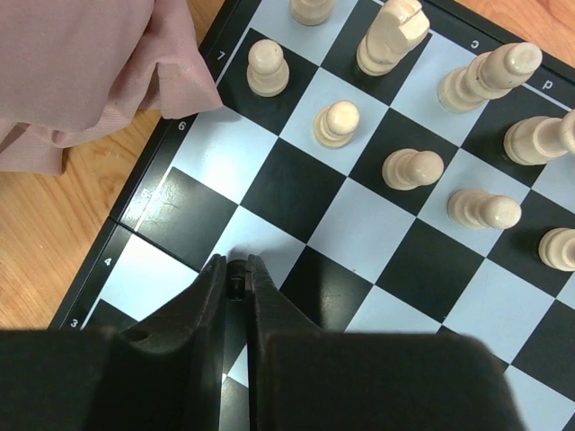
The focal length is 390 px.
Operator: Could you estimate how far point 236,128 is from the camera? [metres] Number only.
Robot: 0.154
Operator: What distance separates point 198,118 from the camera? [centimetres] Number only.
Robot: 15.4
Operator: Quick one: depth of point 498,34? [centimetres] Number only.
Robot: 15.5
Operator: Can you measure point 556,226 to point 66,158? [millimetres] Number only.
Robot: 209
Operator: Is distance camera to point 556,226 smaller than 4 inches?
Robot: No.
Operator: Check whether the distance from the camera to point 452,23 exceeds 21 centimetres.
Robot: No.
